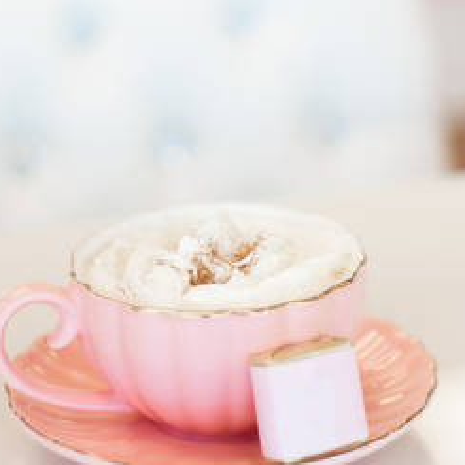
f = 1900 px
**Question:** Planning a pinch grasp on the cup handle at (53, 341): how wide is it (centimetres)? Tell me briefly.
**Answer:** Maybe 3.2 cm.

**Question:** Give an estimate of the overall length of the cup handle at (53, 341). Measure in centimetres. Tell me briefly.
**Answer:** My estimate is 4.8 cm.

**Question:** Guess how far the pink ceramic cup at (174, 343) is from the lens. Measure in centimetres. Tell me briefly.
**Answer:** About 61.9 cm.

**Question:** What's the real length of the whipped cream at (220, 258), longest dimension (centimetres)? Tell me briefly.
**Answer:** I'd put the whipped cream at (220, 258) at 9.8 cm.

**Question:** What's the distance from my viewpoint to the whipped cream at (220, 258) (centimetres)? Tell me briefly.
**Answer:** Maybe 66.1 cm.

